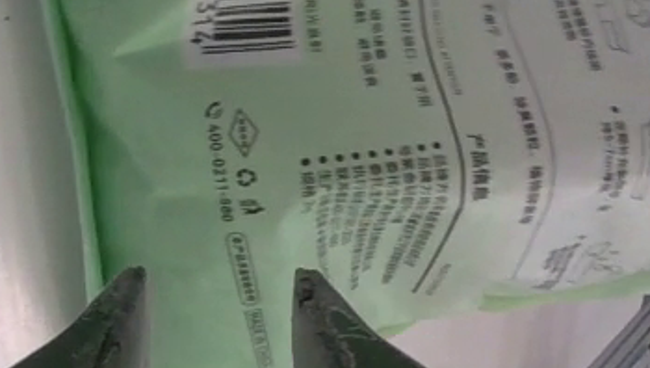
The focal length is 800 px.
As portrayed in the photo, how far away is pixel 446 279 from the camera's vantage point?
0.796ft

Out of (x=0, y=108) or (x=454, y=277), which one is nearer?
(x=0, y=108)

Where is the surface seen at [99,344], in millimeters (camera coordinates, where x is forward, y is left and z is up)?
(101, 29, -21)

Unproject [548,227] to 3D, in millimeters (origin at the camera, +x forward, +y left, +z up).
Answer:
(224, -59, -12)

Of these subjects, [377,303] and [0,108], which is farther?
[377,303]

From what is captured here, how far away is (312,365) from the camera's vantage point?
0.104m

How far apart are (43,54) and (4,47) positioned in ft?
0.041

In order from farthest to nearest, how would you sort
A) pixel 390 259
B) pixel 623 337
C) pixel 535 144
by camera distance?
pixel 623 337 → pixel 390 259 → pixel 535 144

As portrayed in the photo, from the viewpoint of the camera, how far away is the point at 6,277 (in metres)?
0.228

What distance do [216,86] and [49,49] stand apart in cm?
5.9

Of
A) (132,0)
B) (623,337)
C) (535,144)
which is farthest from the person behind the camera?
(623,337)

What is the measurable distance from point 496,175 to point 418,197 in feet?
0.066

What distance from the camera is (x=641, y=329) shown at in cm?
86.4

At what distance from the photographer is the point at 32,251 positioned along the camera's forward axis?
0.763ft

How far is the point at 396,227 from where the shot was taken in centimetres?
21.9

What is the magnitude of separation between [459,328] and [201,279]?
0.312 meters

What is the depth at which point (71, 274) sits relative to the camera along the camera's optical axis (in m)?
0.247

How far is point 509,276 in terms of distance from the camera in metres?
0.244

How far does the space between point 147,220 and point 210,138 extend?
0.130 ft

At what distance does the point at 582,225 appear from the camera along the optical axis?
0.228m

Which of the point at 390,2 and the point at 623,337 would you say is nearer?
the point at 390,2

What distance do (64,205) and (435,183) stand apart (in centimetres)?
11.3

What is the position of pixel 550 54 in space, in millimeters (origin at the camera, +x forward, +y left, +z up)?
(218, -58, 34)
